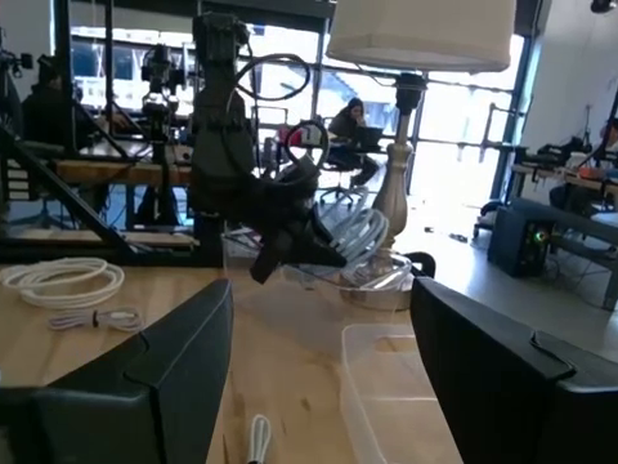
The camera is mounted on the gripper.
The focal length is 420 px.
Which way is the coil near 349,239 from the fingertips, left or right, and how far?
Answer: 6.3 centimeters right
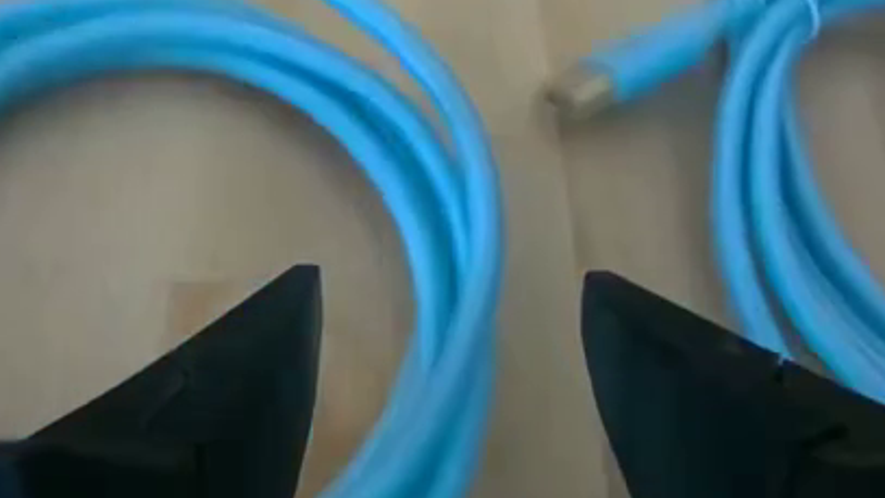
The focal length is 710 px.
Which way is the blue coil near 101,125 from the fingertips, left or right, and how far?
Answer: 7.0 centimeters left
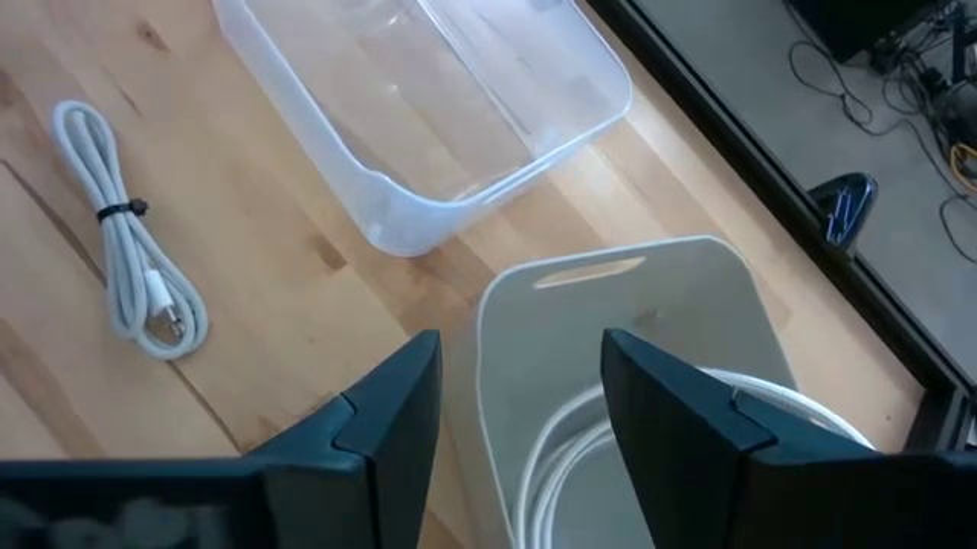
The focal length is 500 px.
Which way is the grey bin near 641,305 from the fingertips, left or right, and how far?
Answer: 7.1 centimeters right
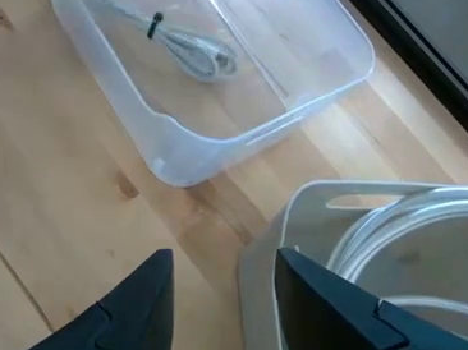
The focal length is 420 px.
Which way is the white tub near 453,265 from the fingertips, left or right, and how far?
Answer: 14.3 centimeters right
